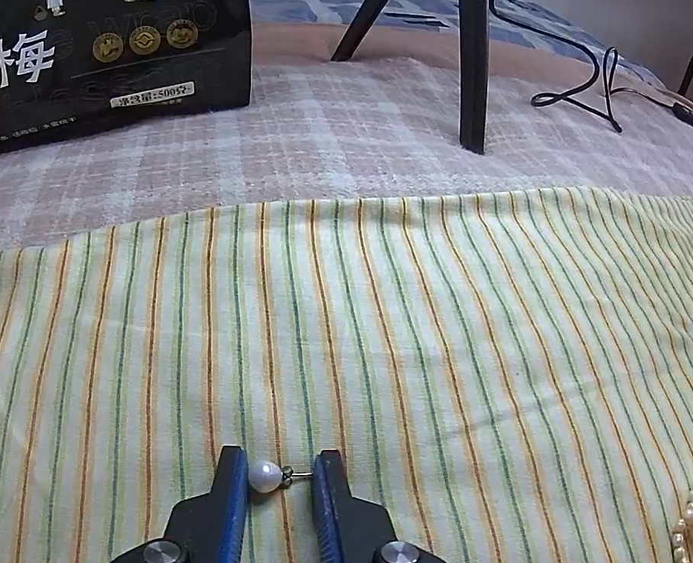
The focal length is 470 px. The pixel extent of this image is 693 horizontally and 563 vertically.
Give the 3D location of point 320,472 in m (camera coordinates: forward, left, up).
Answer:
(0.105, 0.005, -0.045)

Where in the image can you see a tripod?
[466,14]

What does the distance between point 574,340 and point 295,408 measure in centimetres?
10.6

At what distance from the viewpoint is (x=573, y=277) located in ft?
0.597

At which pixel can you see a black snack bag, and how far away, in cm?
[53, 14], 18.1 cm

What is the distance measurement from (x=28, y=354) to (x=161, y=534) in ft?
0.242

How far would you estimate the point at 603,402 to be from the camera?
142mm

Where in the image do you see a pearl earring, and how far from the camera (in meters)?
(264, 475), 0.110 meters

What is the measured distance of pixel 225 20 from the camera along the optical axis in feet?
0.722

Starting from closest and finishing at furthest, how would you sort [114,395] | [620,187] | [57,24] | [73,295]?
[114,395]
[73,295]
[57,24]
[620,187]

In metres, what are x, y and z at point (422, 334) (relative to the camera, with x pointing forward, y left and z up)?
(0.151, -0.025, -0.017)

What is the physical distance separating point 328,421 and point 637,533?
4.19 inches

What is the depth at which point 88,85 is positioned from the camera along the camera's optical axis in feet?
0.678

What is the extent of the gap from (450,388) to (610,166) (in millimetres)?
224

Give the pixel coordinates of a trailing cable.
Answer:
(595,83)

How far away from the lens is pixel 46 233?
16.4cm

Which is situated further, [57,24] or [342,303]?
[57,24]

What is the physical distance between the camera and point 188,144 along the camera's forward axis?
0.218 meters

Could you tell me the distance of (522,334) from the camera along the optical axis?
0.516 feet

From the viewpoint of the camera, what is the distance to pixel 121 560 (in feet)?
0.211

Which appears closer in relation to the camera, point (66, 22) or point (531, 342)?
point (531, 342)
